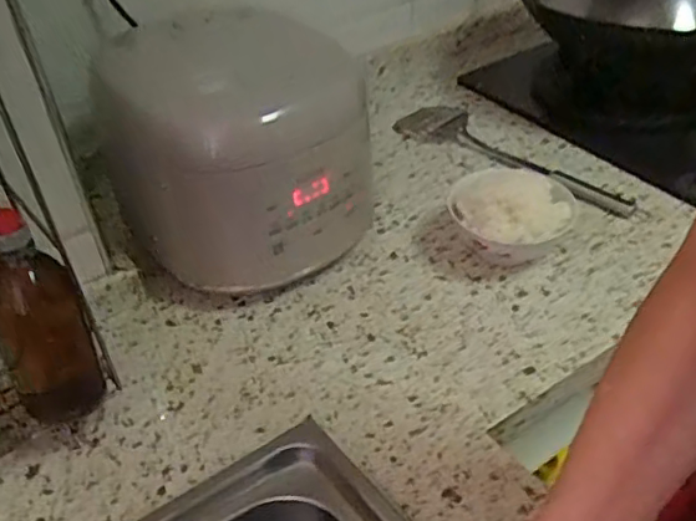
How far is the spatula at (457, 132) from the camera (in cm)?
89.3
